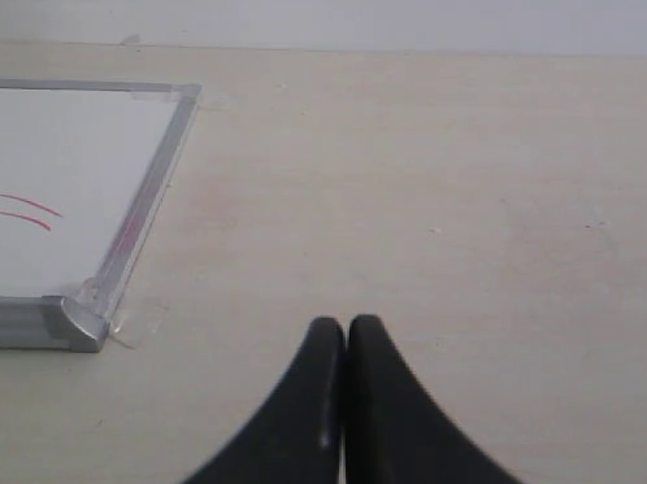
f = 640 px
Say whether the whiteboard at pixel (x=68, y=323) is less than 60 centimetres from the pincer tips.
yes
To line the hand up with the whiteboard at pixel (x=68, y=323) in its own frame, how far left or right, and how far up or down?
13.6 centimetres to the left, 9.9 centimetres down
